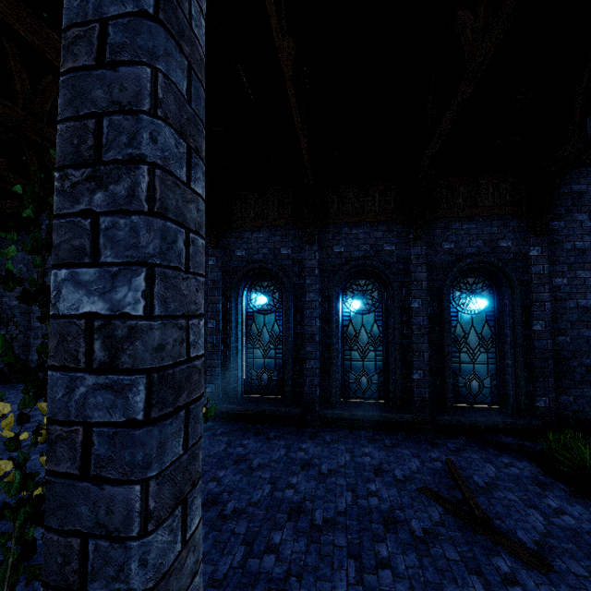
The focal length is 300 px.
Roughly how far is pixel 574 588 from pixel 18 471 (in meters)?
5.74

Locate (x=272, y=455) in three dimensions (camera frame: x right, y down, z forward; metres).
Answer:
(-0.52, 3.69, 6.80)

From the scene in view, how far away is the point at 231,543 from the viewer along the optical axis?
13.8 ft

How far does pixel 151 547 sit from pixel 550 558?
5529 mm

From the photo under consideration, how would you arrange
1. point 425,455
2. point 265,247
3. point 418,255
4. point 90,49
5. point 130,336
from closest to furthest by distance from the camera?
point 130,336
point 90,49
point 425,455
point 418,255
point 265,247

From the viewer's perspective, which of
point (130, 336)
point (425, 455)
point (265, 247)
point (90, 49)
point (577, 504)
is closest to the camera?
point (130, 336)

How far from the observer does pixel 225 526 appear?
4.55 metres

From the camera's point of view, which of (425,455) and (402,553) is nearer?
(402,553)

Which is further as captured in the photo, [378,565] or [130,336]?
[378,565]

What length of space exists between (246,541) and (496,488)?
4629mm

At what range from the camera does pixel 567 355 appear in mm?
7570

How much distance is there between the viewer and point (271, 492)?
541cm

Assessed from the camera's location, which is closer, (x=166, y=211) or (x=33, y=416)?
(x=166, y=211)

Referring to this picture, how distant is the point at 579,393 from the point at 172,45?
1053 centimetres

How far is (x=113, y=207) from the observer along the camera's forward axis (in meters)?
1.13

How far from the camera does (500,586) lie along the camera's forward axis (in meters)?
3.55

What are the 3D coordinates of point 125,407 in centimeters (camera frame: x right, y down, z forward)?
(-62, 41, 108)

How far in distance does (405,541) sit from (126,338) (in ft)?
16.8

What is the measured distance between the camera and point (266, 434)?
798cm

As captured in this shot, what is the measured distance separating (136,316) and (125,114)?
78cm

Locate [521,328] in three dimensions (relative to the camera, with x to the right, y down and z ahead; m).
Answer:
(5.75, 0.83, 7.52)

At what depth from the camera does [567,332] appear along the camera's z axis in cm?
760

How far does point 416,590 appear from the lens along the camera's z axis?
3.50 metres
